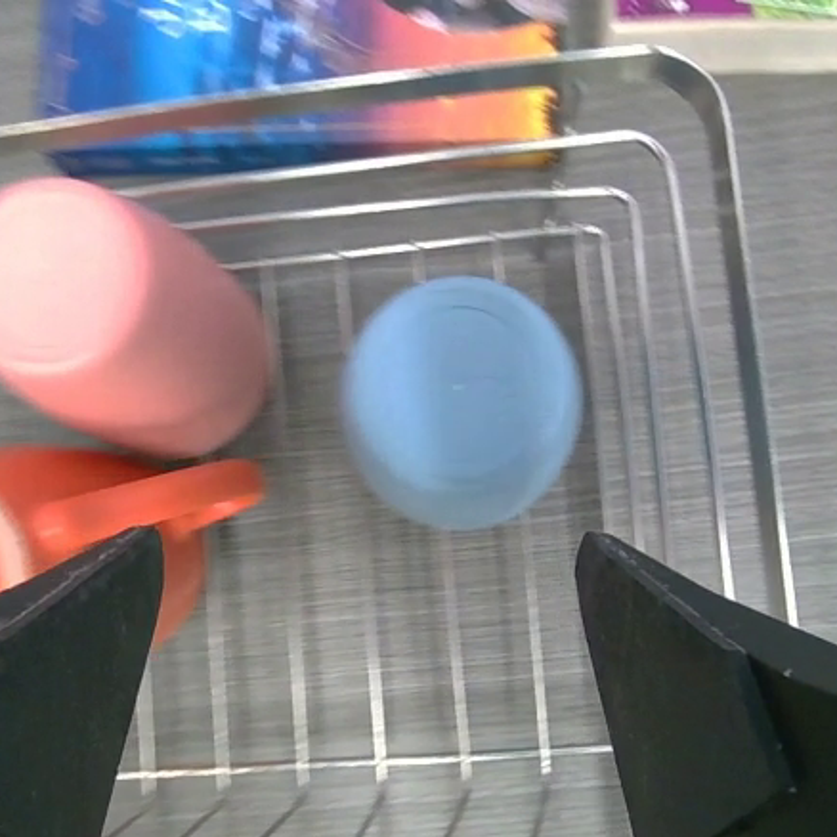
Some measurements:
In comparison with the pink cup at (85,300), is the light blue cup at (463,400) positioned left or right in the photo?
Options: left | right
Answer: right
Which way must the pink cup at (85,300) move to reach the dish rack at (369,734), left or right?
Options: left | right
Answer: right
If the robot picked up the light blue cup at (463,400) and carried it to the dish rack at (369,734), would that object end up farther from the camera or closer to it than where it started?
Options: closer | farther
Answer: farther
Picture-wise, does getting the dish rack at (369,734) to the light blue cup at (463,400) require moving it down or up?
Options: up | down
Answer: up
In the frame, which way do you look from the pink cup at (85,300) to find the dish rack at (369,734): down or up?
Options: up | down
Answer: down
